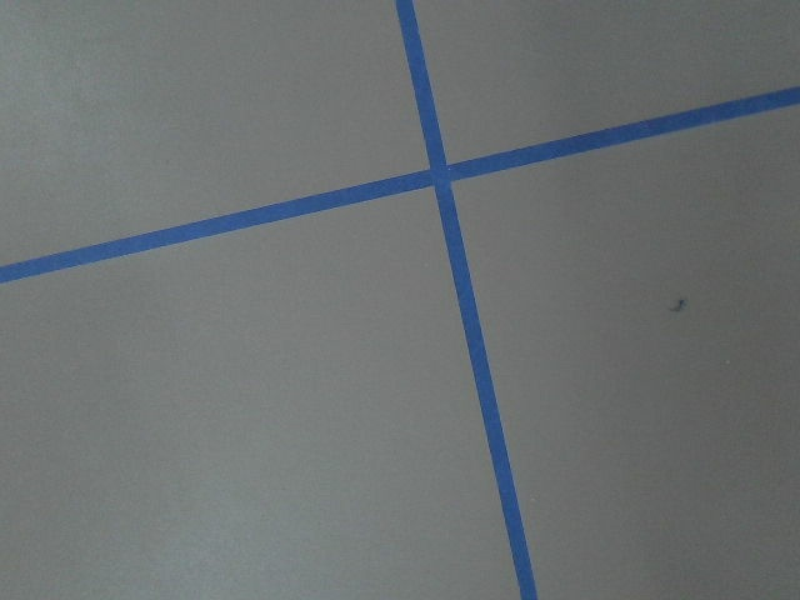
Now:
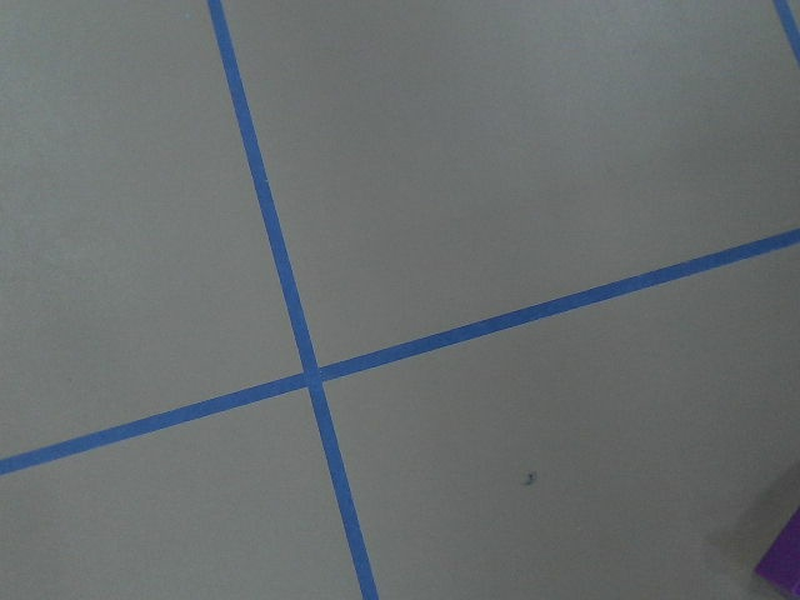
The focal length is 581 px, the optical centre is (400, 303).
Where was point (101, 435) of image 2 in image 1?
[205, 225]
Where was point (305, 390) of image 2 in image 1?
[431, 189]
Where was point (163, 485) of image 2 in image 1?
[271, 283]
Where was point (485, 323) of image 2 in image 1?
[648, 123]
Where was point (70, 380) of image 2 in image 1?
[170, 162]
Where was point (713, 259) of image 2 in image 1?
out of view
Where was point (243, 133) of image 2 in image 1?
out of view
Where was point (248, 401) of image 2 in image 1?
[366, 198]
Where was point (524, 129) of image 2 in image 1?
out of view
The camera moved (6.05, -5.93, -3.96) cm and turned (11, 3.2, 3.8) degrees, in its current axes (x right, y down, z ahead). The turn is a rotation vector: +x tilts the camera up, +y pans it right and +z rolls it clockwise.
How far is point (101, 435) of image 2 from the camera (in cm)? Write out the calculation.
In image 1: (205, 225)
Lens distortion: small
Without the rotation = (205, 225) rotated by (-11, -3.2, -3.8) degrees = (168, 351)
Parallax in y = 351 - 435 = -84 px
Pixels from centre = 351 - 303 = 48 px
Depth = (focal length × move down - pixels from centre × move ahead) / parallax = (581 × (-5.93) - 48 × (-3.96)) / (-84) = (-3445.33 - (-190.08)) / (-84) = -3255.25 / (-84) = 38.8 cm
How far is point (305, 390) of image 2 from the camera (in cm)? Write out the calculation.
In image 1: (431, 189)
Lens distortion: small
Without the rotation = (431, 189) rotated by (-11, -3.2, -3.8) degrees = (394, 301)
Parallax in x = 394 - 305 = 89 px
Pixels from centre = 394 - 400 = -6 px
Depth = (focal length × move right - pixels from centre × move ahead) / parallax = (581 × 6.05 - (-6) × (-3.96)) / 89 = (3515.05 - 23.76) / 89 = 3491.29 / 89 = 39.2 cm
